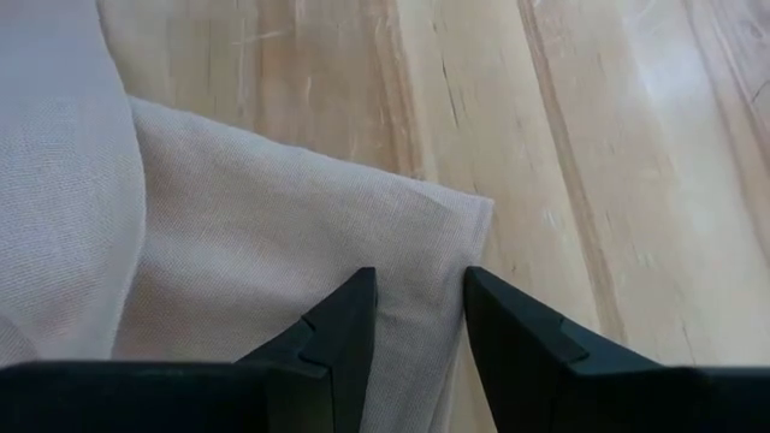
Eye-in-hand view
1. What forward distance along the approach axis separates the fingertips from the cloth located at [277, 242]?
Still 1.0 centimeters.
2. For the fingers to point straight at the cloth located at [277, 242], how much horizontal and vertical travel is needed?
You'd go 4.3 centimeters to the left and 1.0 centimeters up.
